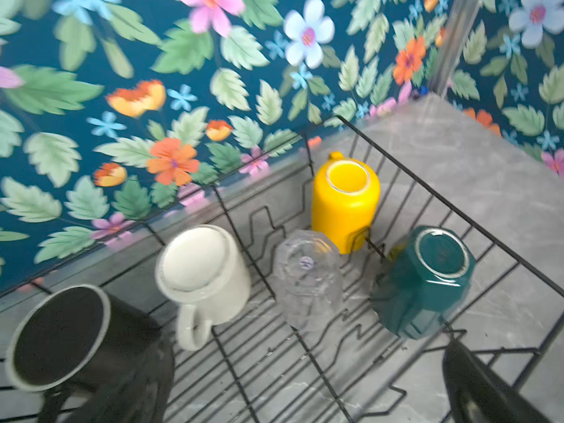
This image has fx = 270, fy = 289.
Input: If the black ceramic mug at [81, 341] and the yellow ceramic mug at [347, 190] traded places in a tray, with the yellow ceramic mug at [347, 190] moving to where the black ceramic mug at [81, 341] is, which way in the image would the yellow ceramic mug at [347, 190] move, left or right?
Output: left
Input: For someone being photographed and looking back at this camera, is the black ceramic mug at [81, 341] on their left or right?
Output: right
